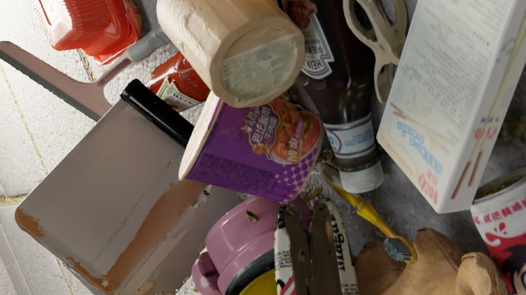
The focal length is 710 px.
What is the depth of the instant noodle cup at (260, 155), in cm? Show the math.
Edge pixels: (194, 127), (317, 159)
Real span across the line of sight ≈ 11.0 cm
Span in the image = sqrt((317 - 194)^2 + (159 - 127)^2) = 127 px
Depth = focal length * real span / span in the image = 710 * 11.0 / 127 = 61.5 cm
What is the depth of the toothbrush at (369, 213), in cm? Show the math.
Edge pixels: (316, 166), (412, 261)
Real span across the line of sight ≈ 11.0 cm
Span in the image = sqrt((412 - 316)^2 + (261 - 166)^2) = 135 px
Depth = focal length * real span / span in the image = 710 * 11.0 / 135 = 57.9 cm
